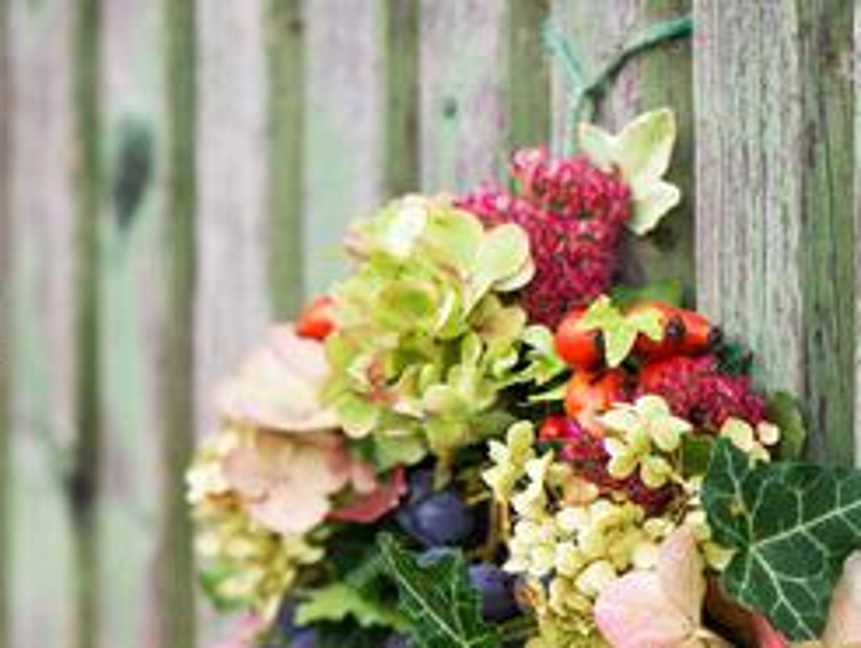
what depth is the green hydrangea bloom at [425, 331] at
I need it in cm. 72.8 centimeters
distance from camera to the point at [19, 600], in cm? 98.7 centimeters
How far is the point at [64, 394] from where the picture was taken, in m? 0.959 meters
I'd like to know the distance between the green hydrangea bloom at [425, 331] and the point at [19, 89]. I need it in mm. 290 millimeters
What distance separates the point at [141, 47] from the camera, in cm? 91.3 centimeters
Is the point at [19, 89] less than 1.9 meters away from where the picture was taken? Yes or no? Yes
